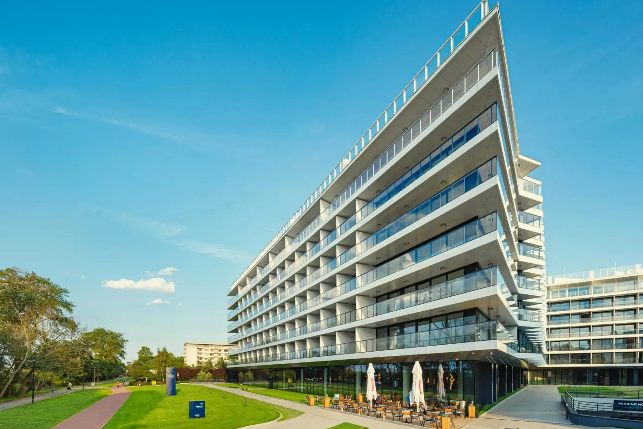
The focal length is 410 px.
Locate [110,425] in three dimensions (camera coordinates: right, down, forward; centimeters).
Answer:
(-1248, 1247, 2438)

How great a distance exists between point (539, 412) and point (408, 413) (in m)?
9.64

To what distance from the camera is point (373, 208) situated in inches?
1228

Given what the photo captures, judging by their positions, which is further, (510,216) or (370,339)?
(370,339)

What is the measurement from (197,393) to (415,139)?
38.0 m

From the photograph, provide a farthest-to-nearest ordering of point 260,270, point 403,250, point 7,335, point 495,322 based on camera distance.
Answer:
point 260,270 > point 7,335 > point 403,250 > point 495,322

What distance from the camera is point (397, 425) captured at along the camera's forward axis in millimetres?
21570

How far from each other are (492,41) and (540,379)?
226 feet

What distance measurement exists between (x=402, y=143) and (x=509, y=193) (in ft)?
24.4

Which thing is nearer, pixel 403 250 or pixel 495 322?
pixel 495 322

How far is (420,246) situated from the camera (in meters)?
25.3

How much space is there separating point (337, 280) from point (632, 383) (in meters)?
52.2

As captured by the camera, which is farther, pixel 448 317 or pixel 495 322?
pixel 448 317

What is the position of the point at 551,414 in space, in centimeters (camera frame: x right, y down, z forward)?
(1374, 1196, 2453)

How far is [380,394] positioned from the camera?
30.8m

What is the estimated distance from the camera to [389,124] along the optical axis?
2841 cm

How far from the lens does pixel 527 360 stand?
36.3 meters

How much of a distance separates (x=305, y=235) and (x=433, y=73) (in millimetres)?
26231

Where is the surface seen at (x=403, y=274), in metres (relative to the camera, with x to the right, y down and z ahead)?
(5.30, 3.85, 26.32)

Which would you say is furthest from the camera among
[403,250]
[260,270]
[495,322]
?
[260,270]

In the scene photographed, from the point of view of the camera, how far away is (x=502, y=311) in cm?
2648

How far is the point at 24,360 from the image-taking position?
162 ft

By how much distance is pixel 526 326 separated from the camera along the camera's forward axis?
34.3 m
